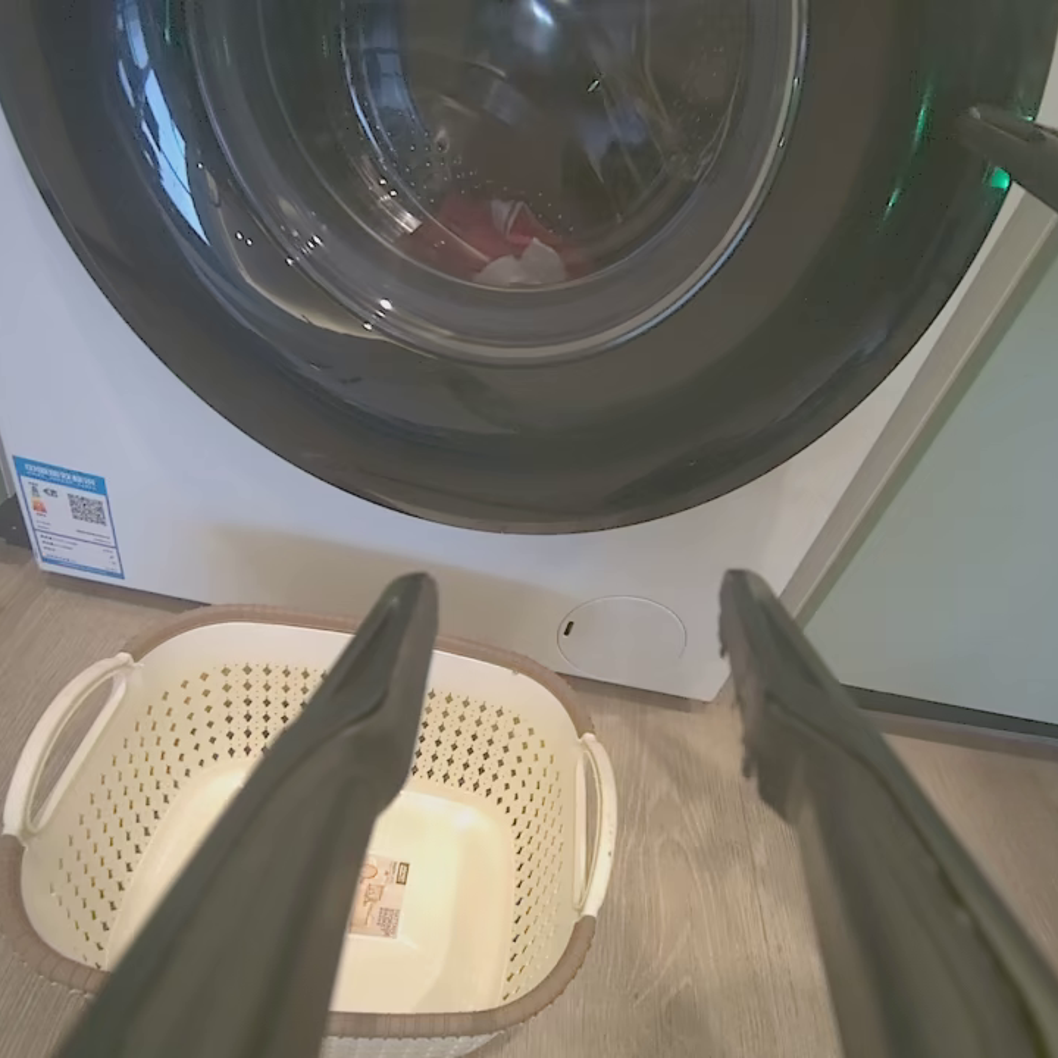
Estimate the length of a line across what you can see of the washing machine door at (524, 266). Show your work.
Actual size ~ 48.0 cm
Edge pixels: (84, 266), (966, 266)
Apparent size = 966 - 84 = 882 px
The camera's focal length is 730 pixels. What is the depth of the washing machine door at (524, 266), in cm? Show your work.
Depth = focal length * actual size / apparent size = 730 * 48.0 / 882 = 39.7 cm
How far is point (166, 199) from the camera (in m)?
0.397
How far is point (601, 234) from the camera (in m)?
0.420
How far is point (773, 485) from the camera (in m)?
0.522
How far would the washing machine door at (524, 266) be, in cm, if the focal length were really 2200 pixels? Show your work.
Depth = focal length * actual size / apparent size = 2200 * 48.0 / 882 = 119.7 cm
